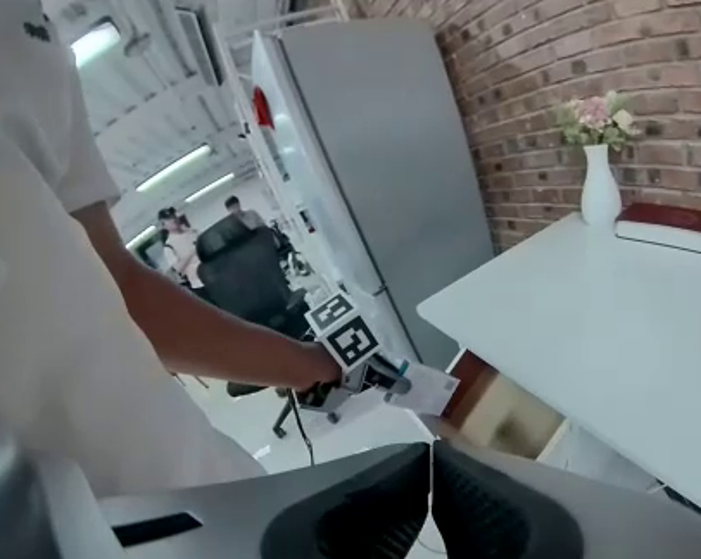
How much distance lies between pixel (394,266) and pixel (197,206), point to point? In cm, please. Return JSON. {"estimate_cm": 434.8}
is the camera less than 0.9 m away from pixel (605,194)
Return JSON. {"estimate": true}
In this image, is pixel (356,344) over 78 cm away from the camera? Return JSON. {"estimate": false}
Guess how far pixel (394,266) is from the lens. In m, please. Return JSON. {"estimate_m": 0.903}
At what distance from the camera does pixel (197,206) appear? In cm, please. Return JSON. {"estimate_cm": 416.2}
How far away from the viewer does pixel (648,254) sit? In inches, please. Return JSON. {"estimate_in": 12.1}
